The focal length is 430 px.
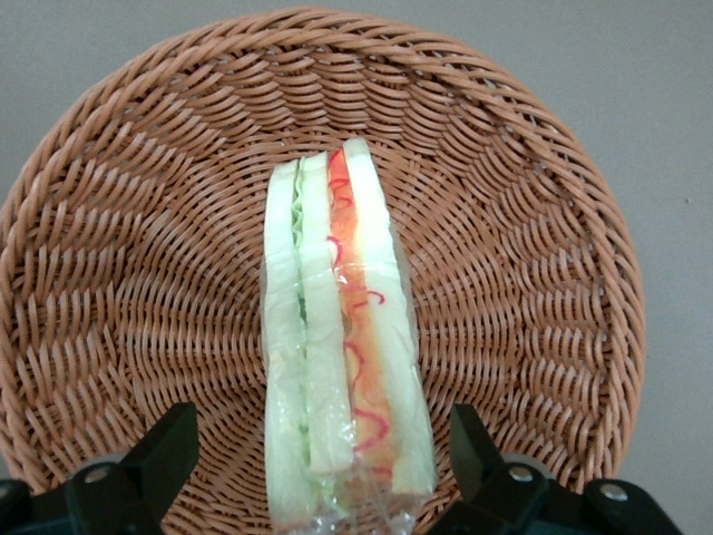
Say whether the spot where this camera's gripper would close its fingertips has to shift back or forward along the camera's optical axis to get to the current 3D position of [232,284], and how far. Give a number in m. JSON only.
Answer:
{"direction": "forward", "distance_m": 0.068}

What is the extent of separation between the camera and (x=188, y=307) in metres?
0.232

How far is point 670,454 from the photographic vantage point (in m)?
0.254

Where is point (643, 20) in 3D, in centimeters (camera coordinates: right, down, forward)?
(15.0, -13.4, 22.8)

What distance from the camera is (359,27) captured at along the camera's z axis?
0.172 metres

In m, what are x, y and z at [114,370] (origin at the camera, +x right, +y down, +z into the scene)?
(-0.132, 0.052, 0.232)

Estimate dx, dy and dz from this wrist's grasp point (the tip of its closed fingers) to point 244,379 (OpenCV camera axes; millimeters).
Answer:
(-50, 5, 70)

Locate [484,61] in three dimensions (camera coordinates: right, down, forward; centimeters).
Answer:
(5.0, -8.5, 17.2)

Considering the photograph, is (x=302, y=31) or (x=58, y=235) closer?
(x=302, y=31)

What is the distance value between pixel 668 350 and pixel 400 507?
0.206m

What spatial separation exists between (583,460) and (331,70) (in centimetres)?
20.9

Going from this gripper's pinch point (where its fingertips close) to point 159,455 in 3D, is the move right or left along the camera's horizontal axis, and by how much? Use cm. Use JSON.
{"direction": "left", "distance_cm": 4.4}

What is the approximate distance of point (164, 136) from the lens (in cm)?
20.0

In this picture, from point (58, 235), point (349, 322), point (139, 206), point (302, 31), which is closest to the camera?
point (349, 322)

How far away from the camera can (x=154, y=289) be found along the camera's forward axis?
0.752 ft

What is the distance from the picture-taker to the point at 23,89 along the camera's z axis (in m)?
0.229

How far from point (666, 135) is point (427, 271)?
15.2 cm

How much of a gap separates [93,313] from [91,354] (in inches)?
0.85

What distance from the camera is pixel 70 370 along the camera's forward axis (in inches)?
8.47

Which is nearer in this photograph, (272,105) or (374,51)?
(374,51)

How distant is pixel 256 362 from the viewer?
232 millimetres

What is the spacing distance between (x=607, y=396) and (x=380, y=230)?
131 mm

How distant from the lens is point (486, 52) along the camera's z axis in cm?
22.9

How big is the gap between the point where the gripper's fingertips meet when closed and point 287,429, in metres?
0.035

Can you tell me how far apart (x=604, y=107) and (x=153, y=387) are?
11.36 inches

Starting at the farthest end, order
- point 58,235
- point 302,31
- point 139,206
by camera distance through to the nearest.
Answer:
point 139,206, point 58,235, point 302,31

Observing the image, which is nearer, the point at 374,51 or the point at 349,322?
the point at 349,322
